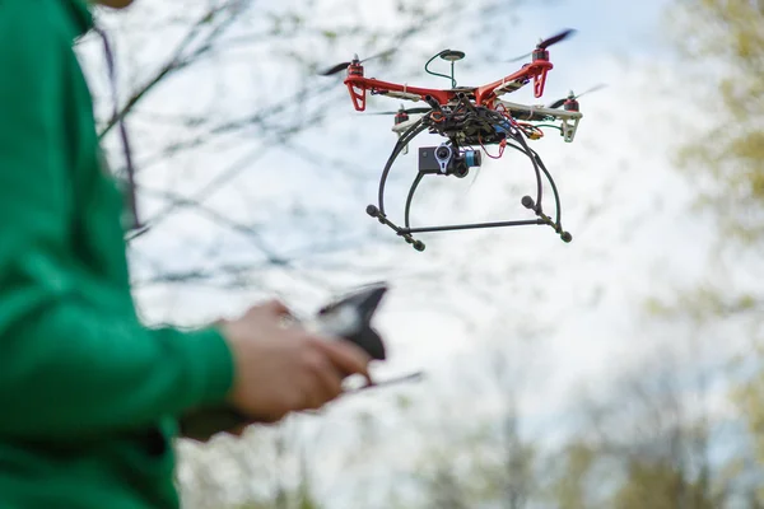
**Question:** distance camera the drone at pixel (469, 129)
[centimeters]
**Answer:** 313.8 cm

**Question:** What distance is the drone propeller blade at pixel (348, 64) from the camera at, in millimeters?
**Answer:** 3206 mm

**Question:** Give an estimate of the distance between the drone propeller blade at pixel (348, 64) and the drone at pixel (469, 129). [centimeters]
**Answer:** 24.3 cm

